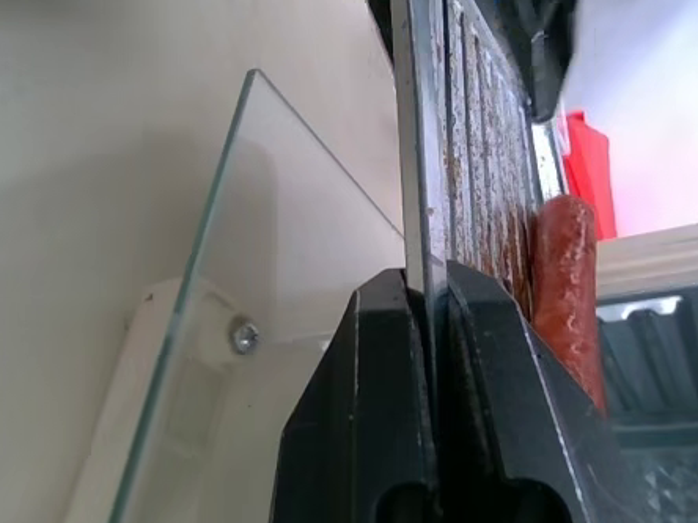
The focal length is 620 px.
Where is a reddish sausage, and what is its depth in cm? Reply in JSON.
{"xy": [566, 222], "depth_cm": 14.6}
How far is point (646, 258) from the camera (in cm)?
26.9
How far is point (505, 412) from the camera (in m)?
0.061
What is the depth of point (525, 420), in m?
0.061
